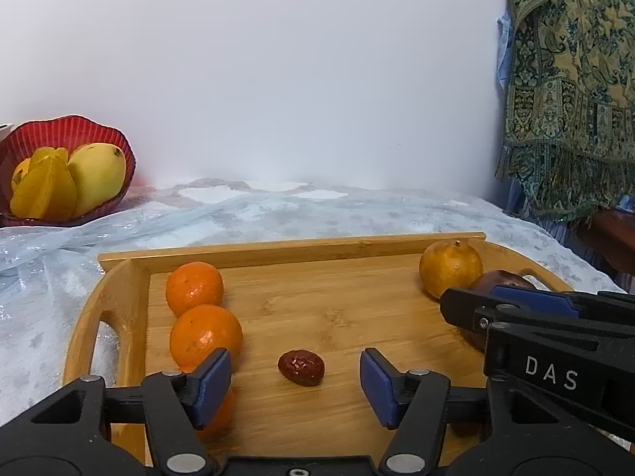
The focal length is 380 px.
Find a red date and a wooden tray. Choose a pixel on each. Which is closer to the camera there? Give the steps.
Red date: pixel (301, 367), depth ≈ 20.0 cm
Wooden tray: pixel (324, 314), depth ≈ 26.5 cm
Compare the depths: 20.0 < 26.5
Closer: red date
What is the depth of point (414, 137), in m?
0.662
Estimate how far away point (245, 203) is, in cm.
47.5
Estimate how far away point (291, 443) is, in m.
0.173
